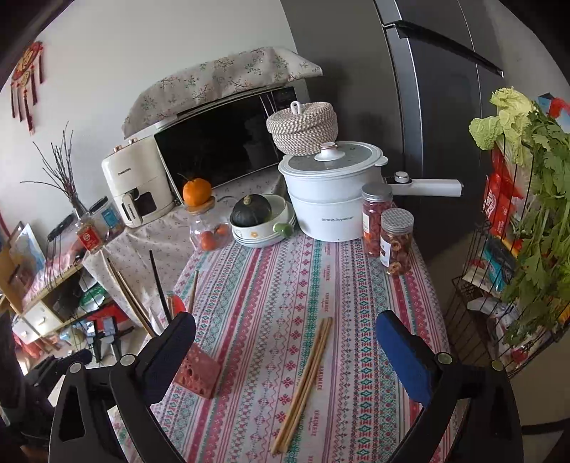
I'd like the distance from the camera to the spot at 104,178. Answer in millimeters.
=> The camera is 694 millimeters from the spot at 104,178.
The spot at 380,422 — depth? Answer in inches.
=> Close to 7.9 inches.
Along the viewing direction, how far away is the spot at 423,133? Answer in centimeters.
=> Roughly 40.2 centimeters.
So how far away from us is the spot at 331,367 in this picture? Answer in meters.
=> Estimated at 0.288 meters.
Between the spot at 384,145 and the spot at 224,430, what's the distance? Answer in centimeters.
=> Roughly 76.7 centimeters in a straight line.
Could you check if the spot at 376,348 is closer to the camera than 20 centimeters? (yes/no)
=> no
